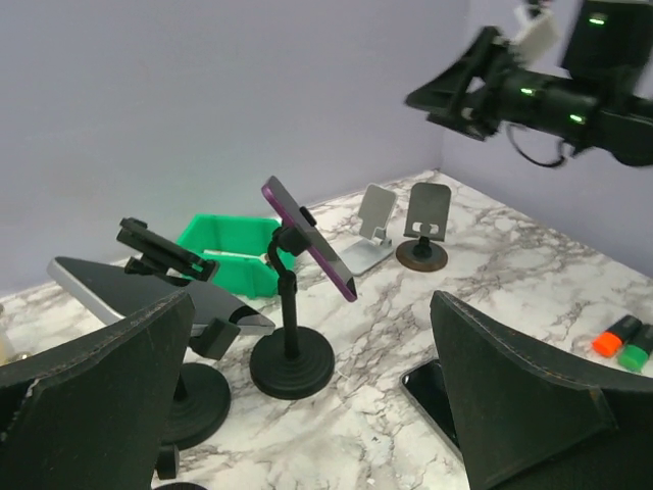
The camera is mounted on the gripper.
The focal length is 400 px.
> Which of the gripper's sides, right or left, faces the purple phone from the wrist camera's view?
left
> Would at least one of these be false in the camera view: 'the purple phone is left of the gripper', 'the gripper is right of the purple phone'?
no
